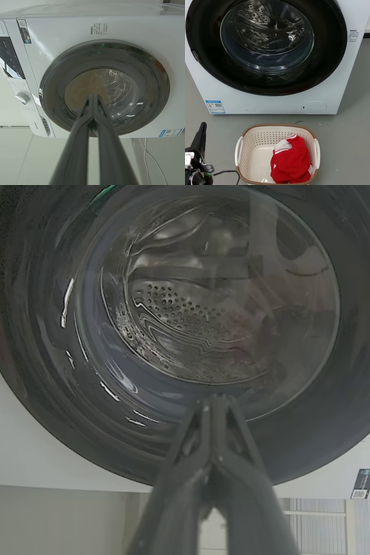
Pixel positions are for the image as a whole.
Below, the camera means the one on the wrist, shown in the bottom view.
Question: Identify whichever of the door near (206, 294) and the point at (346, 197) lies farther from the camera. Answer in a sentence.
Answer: For the door near (206, 294) versus the point at (346, 197), the deeper object is the door near (206, 294).

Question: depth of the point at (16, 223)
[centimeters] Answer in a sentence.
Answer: Measured from the camera, the point at (16, 223) is 39 centimeters away.

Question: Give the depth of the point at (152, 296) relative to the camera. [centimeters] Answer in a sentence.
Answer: Along the camera's viewing axis, the point at (152, 296) is 50 centimeters out.

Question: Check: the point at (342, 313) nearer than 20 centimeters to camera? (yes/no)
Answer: No

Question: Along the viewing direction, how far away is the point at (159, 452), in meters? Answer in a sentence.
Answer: The point at (159, 452) lies at roughly 0.52 meters from the camera.

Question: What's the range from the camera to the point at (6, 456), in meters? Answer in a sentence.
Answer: Relative to the camera, the point at (6, 456) sits at a depth of 0.62 meters.

